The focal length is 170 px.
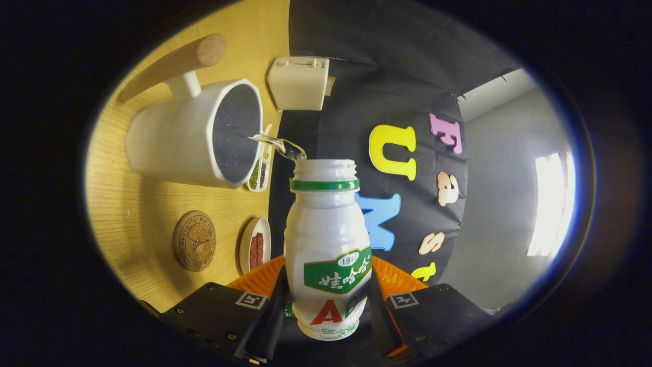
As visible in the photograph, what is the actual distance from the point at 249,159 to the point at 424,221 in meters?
1.050

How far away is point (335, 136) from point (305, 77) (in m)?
0.537

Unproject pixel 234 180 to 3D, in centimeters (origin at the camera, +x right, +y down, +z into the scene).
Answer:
(-5.2, -0.6, 8.0)

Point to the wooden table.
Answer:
(132, 204)

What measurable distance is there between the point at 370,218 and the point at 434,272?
0.751 meters

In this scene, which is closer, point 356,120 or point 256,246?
point 256,246

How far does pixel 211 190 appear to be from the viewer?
18.5 cm

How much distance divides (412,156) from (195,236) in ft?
3.551

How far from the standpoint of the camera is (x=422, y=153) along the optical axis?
0.951 metres

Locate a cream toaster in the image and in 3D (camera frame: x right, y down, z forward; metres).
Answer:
[298,84], at (-0.089, -0.338, 0.371)

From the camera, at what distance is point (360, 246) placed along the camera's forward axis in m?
0.089

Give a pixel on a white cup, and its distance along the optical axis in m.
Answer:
[204, 134], 0.046 m

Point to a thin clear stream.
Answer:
(277,146)

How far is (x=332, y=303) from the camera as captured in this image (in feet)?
0.269

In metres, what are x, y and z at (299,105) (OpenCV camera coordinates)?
(-0.106, -0.336, 0.502)

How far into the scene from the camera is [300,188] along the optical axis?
8.8cm

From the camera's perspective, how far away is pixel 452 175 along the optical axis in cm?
97.2

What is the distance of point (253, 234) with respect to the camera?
0.332 metres

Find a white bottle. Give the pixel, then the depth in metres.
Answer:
[326, 239], 0.084 metres

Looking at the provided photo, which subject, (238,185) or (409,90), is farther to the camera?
(409,90)

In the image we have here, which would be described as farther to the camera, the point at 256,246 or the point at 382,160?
the point at 382,160

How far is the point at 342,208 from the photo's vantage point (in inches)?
3.55

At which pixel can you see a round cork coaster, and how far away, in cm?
(195, 241), 12.8 cm
